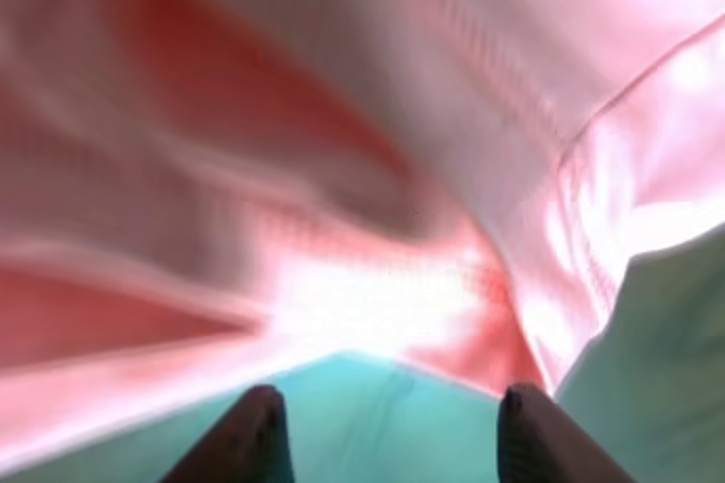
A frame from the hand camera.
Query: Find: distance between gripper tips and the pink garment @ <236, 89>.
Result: ~69 mm.
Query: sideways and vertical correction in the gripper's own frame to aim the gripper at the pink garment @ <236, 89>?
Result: 30 mm to the left, 29 mm up.
